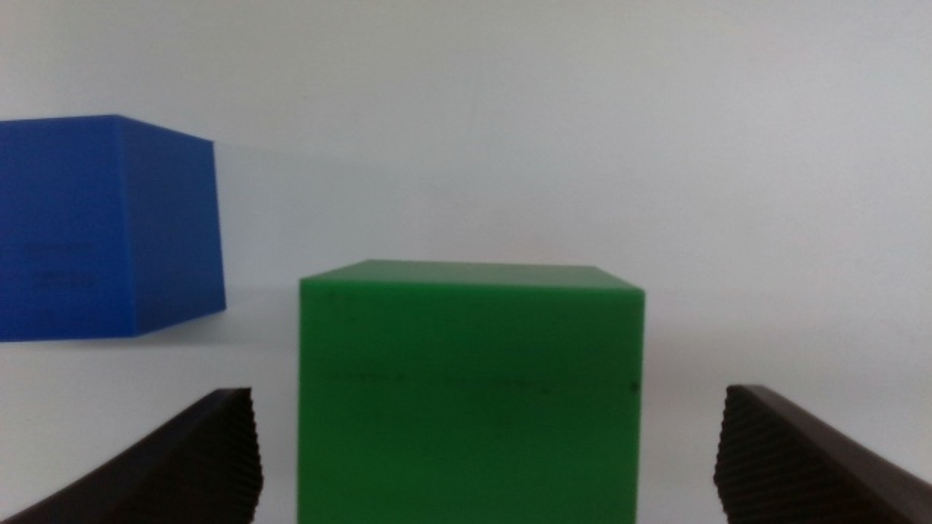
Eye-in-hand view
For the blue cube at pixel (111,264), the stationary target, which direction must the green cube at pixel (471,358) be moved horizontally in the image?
left
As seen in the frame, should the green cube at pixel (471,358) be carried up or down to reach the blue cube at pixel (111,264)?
up
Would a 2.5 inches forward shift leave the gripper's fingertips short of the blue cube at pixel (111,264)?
no
